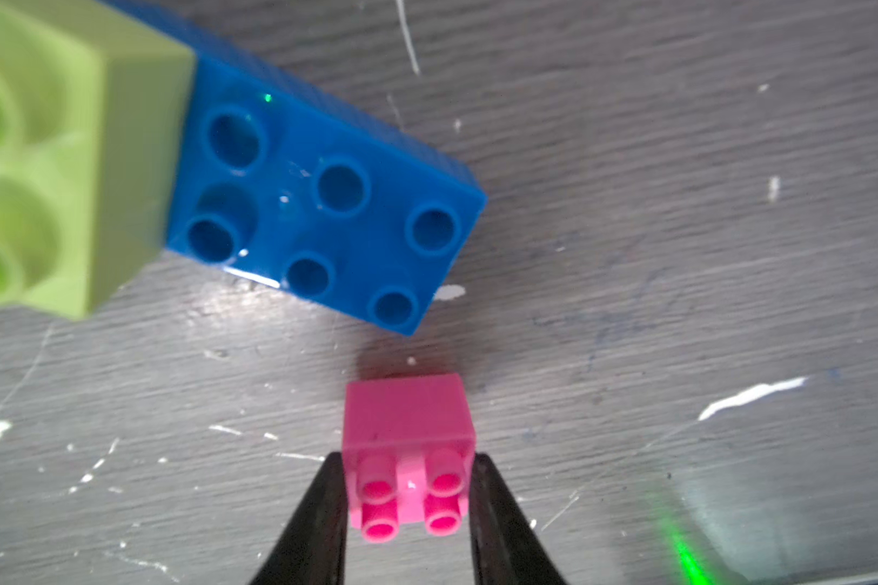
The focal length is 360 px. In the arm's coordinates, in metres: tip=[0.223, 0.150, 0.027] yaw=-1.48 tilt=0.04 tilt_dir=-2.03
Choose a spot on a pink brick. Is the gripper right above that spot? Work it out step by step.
Pink brick: at (406, 418)
Where the gripper would land: (420, 471)
Error right in the picture ~ -0.004 m
Error up in the picture ~ 0.013 m
Picture right, in the arm's axes = (cos(yaw), sin(yaw)) = (cos(-1.48), sin(-1.48)) = (0.091, -0.996)
Picture up, in the arm's axes = (-sin(yaw), cos(yaw)) = (0.996, 0.091)
Move = error right * picture right + error up * picture up = -0.004 * (0.091, -0.996) + 0.013 * (0.996, 0.091) = (0.013, 0.005) m
Goal = tip + move = (0.223, 0.150) + (0.013, 0.005) = (0.236, 0.155) m
Length of the move = sqrt(0.013**2 + 0.005**2) = 0.014 m
Lined up (within 0.02 m)? 0.014 < 0.02, so yes
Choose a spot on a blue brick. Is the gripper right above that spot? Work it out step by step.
Blue brick: at (322, 200)
Where the gripper would land: (420, 471)
Error right in the picture ~ -0.016 m
Error up in the picture ~ 0.071 m
Picture right, in the arm's axes = (cos(yaw), sin(yaw)) = (cos(-1.48), sin(-1.48)) = (0.091, -0.996)
Picture up, in the arm's axes = (-sin(yaw), cos(yaw)) = (0.996, 0.091)
Move = error right * picture right + error up * picture up = -0.016 * (0.091, -0.996) + 0.071 * (0.996, 0.091) = (0.069, 0.022) m
Goal = tip + move = (0.223, 0.150) + (0.069, 0.022) = (0.292, 0.172) m
Length of the move = sqrt(0.069**2 + 0.022**2) = 0.072 m
Lined up (within 0.02 m)? 0.072 >= 0.02, so no
